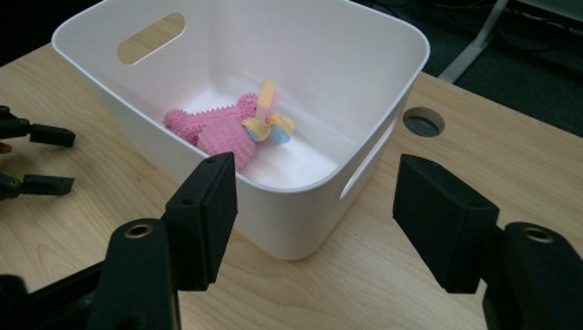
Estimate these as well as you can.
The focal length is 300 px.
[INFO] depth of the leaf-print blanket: No leaf-print blanket in view
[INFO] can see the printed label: No
[INFO] measured depth of the spot at pixel x=568, y=186: 0.31 m
[INFO] the pink knobbly toy observed depth: 0.30 m
